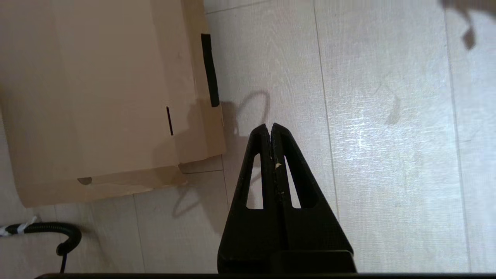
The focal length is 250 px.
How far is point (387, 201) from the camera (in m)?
0.440
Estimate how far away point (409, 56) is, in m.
0.414
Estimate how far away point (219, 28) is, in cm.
46.7
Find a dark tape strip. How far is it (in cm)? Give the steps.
Position in the image: (209, 70)
Endpoints: (205, 33), (215, 107)
Size in the image = √((215 - 205)² + (107 - 33)²) = 75 px
True size ≈ 11.2 cm
Depth = focal length × true size / size in the image = 250 × 11.2 / 75 = 37.3 cm
